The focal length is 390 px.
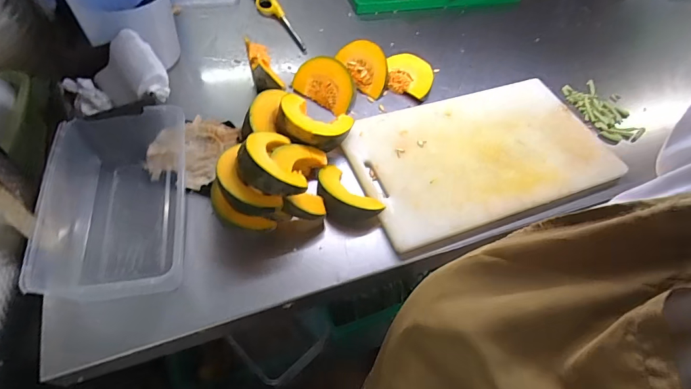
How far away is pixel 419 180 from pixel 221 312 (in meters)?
0.348

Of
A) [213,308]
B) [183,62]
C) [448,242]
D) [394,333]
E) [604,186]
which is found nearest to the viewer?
[394,333]

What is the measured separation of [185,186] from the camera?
573 millimetres

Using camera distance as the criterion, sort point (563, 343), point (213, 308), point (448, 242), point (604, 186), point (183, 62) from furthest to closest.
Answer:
1. point (183, 62)
2. point (604, 186)
3. point (448, 242)
4. point (213, 308)
5. point (563, 343)

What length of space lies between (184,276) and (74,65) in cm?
74.4

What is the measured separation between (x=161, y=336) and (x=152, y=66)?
388 millimetres

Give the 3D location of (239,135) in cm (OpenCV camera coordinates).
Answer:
(-17.3, -9.6, 63.3)

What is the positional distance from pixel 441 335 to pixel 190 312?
0.339 metres

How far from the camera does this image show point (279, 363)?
2.575 ft

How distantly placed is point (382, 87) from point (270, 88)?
0.219 meters

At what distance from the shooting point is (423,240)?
1.827 ft

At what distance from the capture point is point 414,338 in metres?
0.267

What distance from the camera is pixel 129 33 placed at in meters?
0.612

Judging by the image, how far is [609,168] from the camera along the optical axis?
66.5cm

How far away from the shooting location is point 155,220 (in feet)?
1.747

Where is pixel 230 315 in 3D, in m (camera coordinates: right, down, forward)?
(-0.142, 0.149, 0.478)

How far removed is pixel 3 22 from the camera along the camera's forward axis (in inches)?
31.69

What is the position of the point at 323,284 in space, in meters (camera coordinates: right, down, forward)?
(-0.029, 0.117, 0.508)

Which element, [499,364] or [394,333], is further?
[394,333]

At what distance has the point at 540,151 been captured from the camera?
673mm

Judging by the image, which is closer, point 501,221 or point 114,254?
point 114,254

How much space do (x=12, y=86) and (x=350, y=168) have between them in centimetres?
66.7

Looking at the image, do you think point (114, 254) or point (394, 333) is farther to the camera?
point (114, 254)
